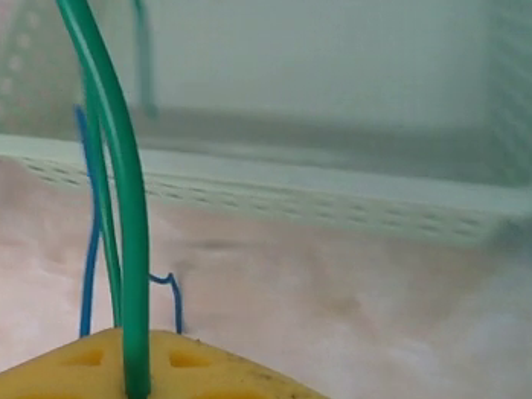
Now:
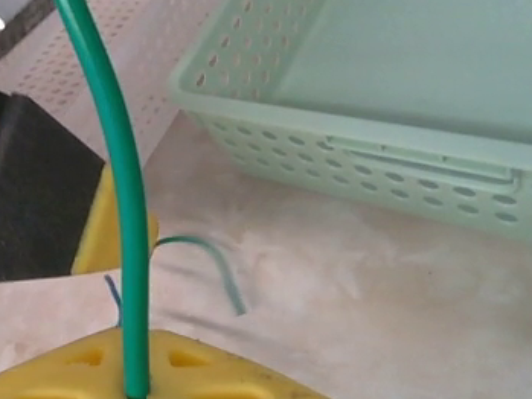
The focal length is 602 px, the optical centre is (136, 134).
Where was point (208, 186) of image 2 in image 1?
[19, 207]
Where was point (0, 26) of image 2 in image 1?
moved
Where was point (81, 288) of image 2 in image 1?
out of view
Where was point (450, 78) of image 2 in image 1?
[230, 72]
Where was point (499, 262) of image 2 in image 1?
[290, 247]
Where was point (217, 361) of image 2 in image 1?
on the gripper
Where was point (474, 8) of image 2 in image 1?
[242, 0]
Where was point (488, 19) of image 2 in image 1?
[255, 10]
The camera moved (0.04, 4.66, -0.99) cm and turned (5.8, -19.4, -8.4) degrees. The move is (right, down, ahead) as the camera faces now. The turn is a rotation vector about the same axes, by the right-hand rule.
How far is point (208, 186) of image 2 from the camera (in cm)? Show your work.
Same point in image 1: (19, 207)
Lens distortion: small
Without the rotation = (19, 207) rotated by (-5.8, 19.4, 8.4) degrees = (210, 266)
Disparity in y = 266 - 186 = 80 px
Pixels from centre = 266 - 134 = 132 px
Depth = (focal length * move down - pixels from centre * move ahead) / disparity = (602 * 4.66 - 132 * (-0.99)) / 80 = (2805.32 - (-130.68)) / 80 = 2936 / 80 = 36.7 cm
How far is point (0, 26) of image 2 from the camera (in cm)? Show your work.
Same point in image 1: it moved, so can't triangulate
Depth by eye ≈ 21.3 cm
